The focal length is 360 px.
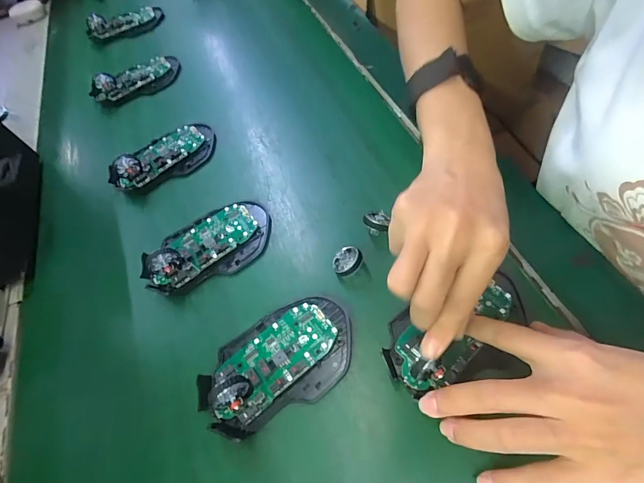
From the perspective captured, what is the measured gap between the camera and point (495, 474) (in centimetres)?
19.4

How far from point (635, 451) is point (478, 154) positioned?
6.81 inches

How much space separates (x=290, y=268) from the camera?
1.057 ft

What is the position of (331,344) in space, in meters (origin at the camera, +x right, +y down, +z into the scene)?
(0.008, 0.075, 0.265)

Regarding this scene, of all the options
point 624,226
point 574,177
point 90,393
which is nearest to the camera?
point 624,226

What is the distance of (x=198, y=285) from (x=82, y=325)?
0.115 metres

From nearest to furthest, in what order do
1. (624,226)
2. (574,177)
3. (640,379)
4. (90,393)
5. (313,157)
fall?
(640,379) < (624,226) < (574,177) < (90,393) < (313,157)

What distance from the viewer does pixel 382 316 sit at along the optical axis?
278 millimetres

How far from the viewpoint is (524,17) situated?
9.48 inches

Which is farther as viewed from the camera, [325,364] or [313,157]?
[313,157]

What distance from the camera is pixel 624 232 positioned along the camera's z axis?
0.210 m

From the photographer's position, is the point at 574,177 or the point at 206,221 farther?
the point at 206,221

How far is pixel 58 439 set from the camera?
289mm

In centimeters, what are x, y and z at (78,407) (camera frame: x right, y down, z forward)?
(-18.9, 13.0, 30.1)

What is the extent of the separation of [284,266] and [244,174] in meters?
0.127

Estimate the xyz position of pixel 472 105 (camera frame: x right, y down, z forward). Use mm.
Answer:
(106, -95, 247)

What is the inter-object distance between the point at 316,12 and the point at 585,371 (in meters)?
0.573

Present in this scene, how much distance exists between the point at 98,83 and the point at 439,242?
0.520 m

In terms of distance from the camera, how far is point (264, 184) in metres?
0.373

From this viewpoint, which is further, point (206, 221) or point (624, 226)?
point (206, 221)

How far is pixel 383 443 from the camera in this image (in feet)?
0.782

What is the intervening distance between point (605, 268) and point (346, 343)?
0.207 metres

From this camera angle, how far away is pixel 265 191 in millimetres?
367
